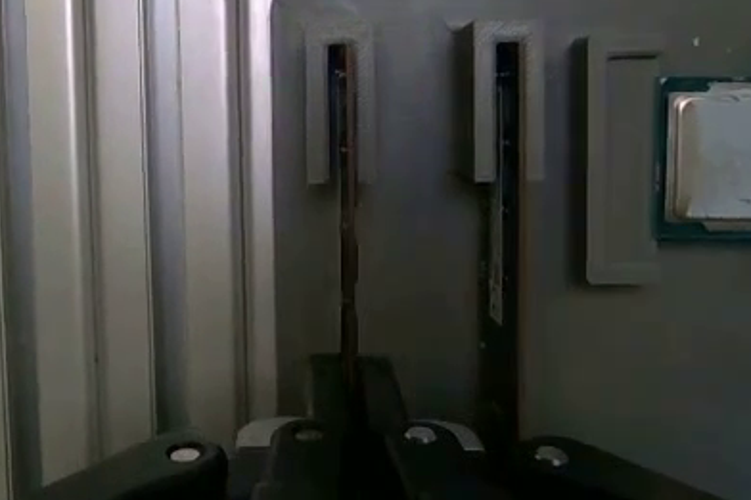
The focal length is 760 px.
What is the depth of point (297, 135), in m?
0.18
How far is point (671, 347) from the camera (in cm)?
18.4
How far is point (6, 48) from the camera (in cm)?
19.4
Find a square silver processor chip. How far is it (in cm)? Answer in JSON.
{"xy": [738, 167], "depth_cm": 16.9}
